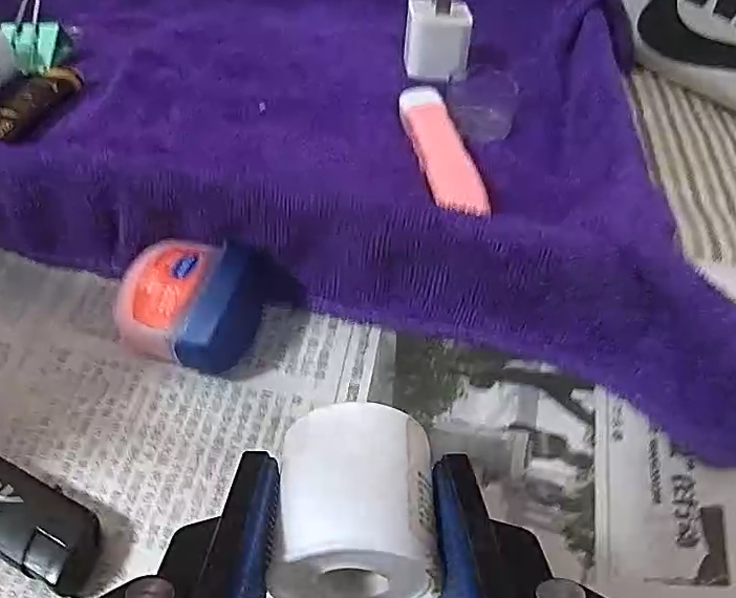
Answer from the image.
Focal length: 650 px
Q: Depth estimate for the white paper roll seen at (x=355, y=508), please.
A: 0.098 meters from the camera.
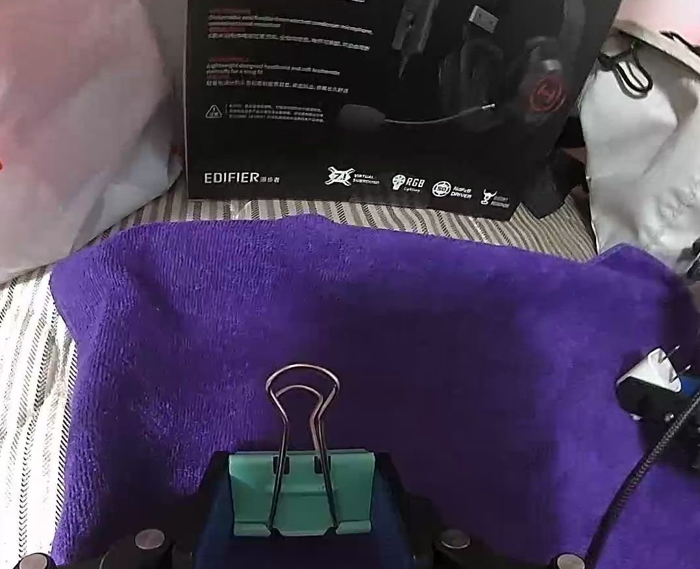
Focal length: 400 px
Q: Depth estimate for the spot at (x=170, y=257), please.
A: 0.131 meters from the camera.
